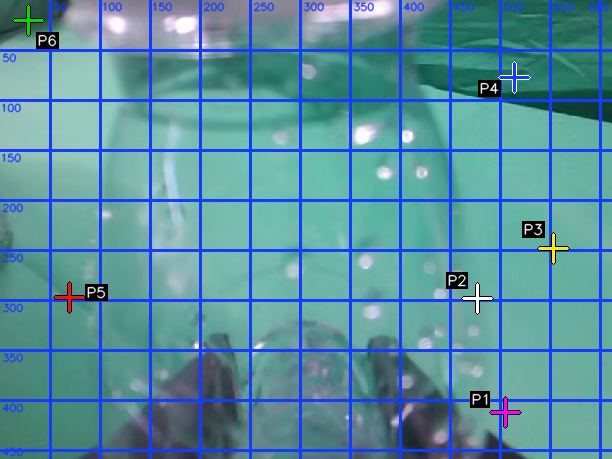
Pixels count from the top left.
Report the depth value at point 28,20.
It's 764 millimeters away.

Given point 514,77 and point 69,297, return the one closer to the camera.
Closer: point 69,297

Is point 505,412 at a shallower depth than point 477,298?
yes

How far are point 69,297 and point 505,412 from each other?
Looks like 241 millimeters.

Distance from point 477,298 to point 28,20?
That's roughly 778 millimeters.

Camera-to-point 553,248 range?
Roughly 296 millimeters.

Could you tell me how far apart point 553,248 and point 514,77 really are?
About 216 millimeters apart.

